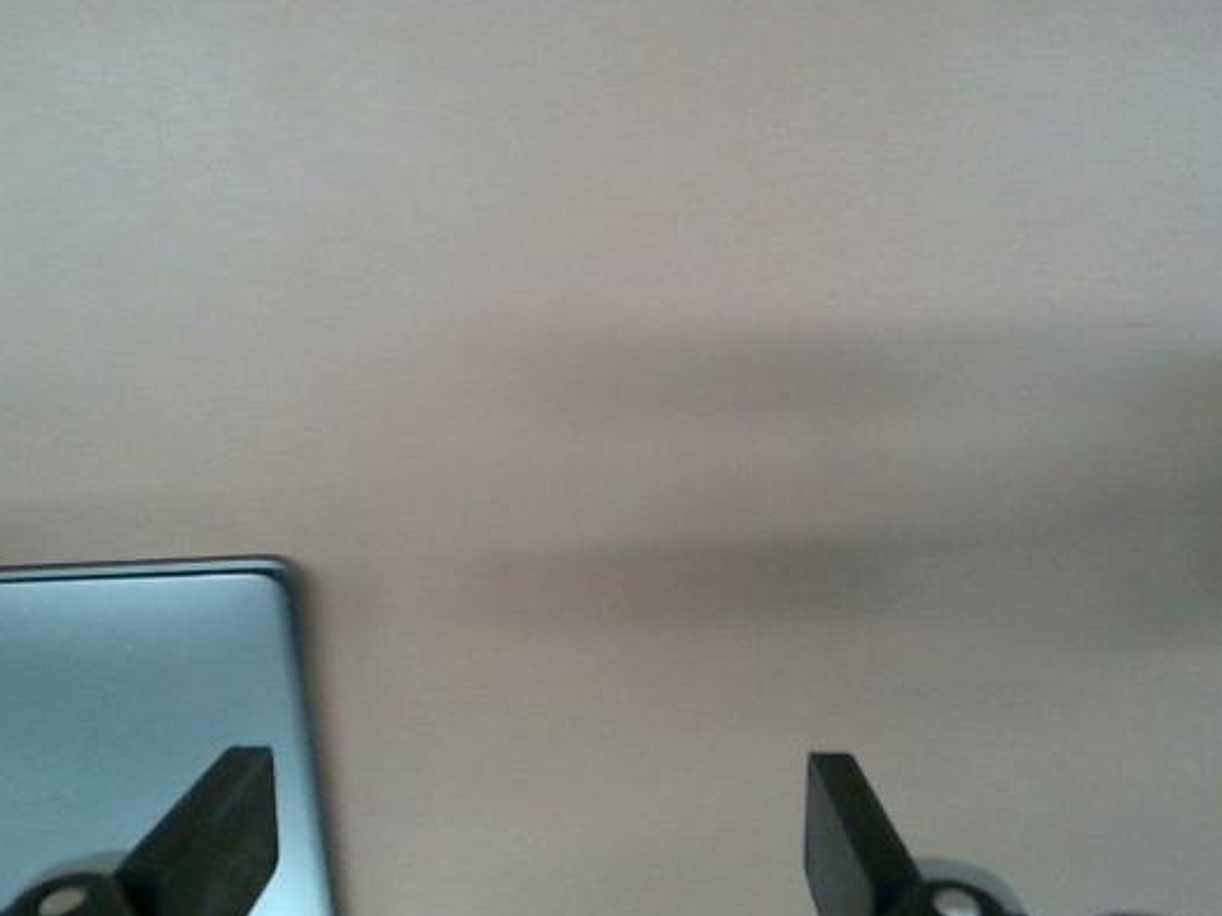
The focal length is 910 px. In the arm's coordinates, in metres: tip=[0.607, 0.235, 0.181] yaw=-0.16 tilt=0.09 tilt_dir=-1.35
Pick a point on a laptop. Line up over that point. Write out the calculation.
Laptop: at (38, 706)
Spot straight below the gripper: (558, 500)
Gap right in the picture ~ -0.202 m
Gap up in the picture ~ -0.076 m
Picture right, in the arm's axes = (cos(yaw), sin(yaw)) = (cos(-0.16), sin(-0.16)) = (0.987, -0.159)
Picture up, in the arm's axes = (-sin(yaw), cos(yaw)) = (0.159, 0.987)
Move = gap right * picture right + gap up * picture up = -0.202 * (0.987, -0.159) + (-0.076) * (0.159, 0.987) = (-0.211, -0.043) m
Goal = tip + move = (0.607, 0.235) + (-0.211, -0.043) = (0.396, 0.192) m
Distance to move = sqrt((-0.211)**2 + (-0.043)**2) = 0.215 m
Lined up before moving (within 0.02 m)? 0.215 >= 0.02, so no
